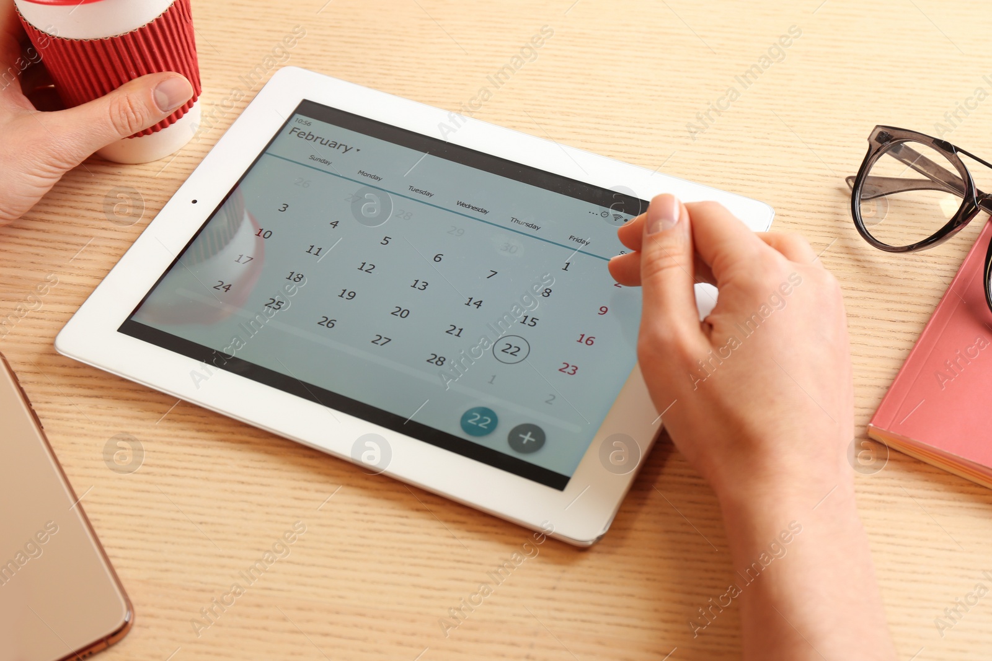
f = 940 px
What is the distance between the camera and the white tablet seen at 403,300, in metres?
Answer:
about 0.396 metres
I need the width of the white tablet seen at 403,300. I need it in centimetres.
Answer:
about 15.3 centimetres
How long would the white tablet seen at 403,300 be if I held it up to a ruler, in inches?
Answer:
about 9.1 inches
